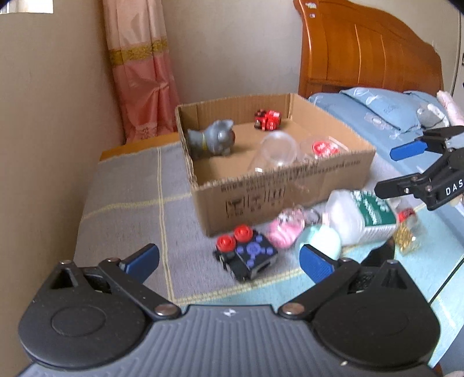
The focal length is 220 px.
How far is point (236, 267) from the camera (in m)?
0.198
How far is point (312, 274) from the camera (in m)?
0.119
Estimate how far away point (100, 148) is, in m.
0.539
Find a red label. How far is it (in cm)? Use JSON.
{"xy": [321, 148], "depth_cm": 28.2}
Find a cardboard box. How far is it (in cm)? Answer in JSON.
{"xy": [229, 197], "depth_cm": 21.4}
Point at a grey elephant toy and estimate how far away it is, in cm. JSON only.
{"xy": [216, 140], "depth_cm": 30.7}
